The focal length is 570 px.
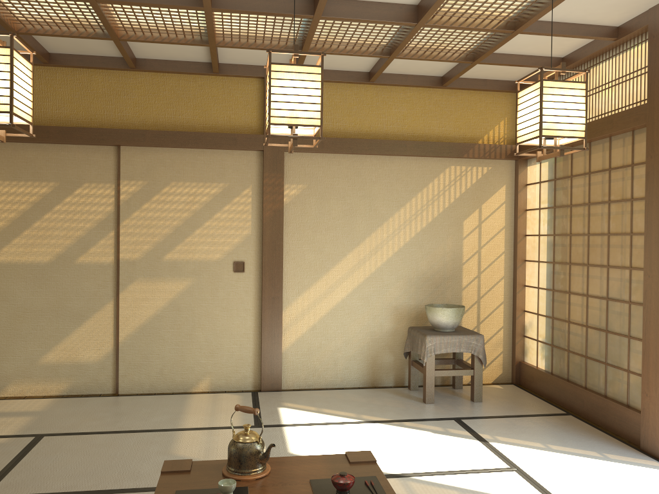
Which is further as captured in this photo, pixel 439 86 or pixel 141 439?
pixel 439 86

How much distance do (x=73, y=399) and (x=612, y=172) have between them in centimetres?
479

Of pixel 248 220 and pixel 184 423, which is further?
pixel 248 220

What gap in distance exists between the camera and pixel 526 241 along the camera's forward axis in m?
5.64

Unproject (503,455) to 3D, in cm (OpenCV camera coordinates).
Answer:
(114, 137, 375)

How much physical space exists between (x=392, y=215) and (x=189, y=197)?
191cm

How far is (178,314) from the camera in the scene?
521cm

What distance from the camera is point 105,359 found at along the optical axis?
5.14 m

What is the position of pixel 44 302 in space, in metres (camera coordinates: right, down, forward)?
(-2.52, 0.49, 5.05)

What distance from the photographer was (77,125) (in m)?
5.04

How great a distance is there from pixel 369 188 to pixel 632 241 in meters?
2.31

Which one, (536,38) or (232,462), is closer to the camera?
(232,462)

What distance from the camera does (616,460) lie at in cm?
369

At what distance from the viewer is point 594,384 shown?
455 centimetres

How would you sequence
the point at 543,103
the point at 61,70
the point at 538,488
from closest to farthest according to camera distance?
the point at 543,103 < the point at 538,488 < the point at 61,70

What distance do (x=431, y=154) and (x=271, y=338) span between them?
7.60 feet

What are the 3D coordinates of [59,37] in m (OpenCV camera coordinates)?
(-2.15, -1.67, 4.55)

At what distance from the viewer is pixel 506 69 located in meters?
5.26

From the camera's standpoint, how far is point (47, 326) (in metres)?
5.05

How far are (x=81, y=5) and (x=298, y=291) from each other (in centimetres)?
291

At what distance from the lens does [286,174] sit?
5.34 meters

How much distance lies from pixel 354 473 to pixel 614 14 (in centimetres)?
351

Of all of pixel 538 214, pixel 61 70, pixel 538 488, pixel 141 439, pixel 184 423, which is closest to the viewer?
pixel 538 488
